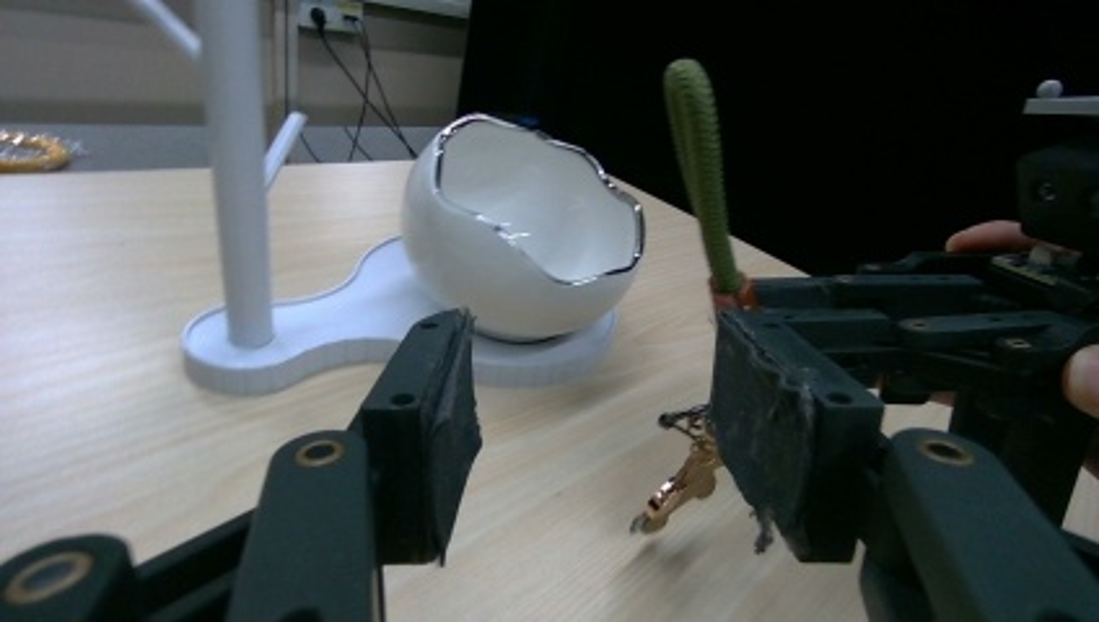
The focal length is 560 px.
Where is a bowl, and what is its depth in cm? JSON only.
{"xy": [566, 252], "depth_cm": 35.7}
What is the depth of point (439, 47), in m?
1.866
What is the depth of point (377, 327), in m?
0.297
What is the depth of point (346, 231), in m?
0.418
